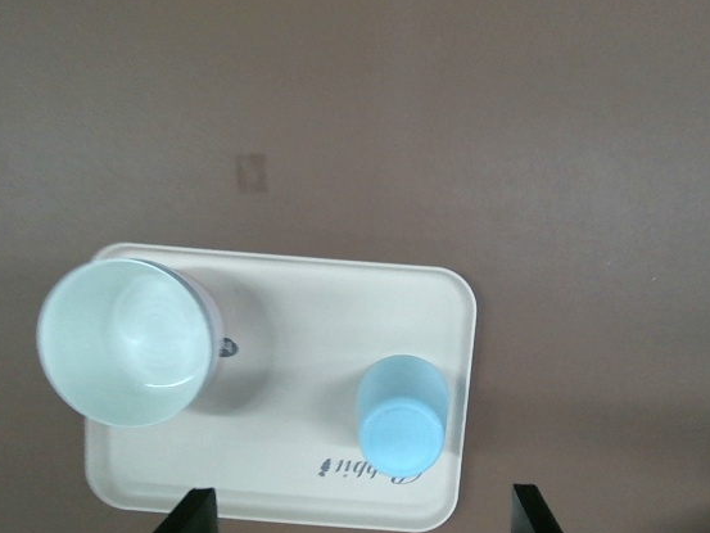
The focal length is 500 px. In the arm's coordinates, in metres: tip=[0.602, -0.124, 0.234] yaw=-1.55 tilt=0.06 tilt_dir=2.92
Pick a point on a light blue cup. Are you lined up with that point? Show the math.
Light blue cup: pixel (401, 392)
Going straight down, the gripper lands at: (389, 343)
Gap right in the image ≈ 0.010 m
Gap up in the image ≈ -0.019 m
Image right, in the arm's axes = (cos(yaw), sin(yaw)) = (cos(-1.55), sin(-1.55)) = (0.021, -1.000)
Image up, in the arm's axes = (-sin(yaw), cos(yaw)) = (1.000, 0.021)
Move = gap right · image right + gap up · image up = 0.010 · (0.021, -1.000) + (-0.019) · (1.000, 0.021) = (-0.019, -0.010) m
New position = tip + move = (0.602, -0.124) + (-0.019, -0.010) = (0.583, -0.134) m
Distance to move = √((-0.019)² + (-0.010)²) = 0.021 m
Lined up (within 0.02 m)? 0.021 ≥ 0.02, so no
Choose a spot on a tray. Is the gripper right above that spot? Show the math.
Tray: pixel (267, 437)
Going straight down, the gripper lands at: (389, 343)
Gap right in the image ≈ -0.103 m
Gap up in the image ≈ -0.077 m
Image right, in the arm's axes = (cos(yaw), sin(yaw)) = (cos(-1.55), sin(-1.55)) = (0.021, -1.000)
Image up, in the arm's axes = (-sin(yaw), cos(yaw)) = (1.000, 0.021)
Move = gap right · image right + gap up · image up = -0.103 · (0.021, -1.000) + (-0.077) · (1.000, 0.021) = (-0.079, 0.101) m
New position = tip + move = (0.602, -0.124) + (-0.079, 0.101) = (0.523, -0.023) m
Distance to move = √((-0.079)² + 0.101²) = 0.128 m
Lined up (within 0.02 m)? 0.128 ≥ 0.02, so no
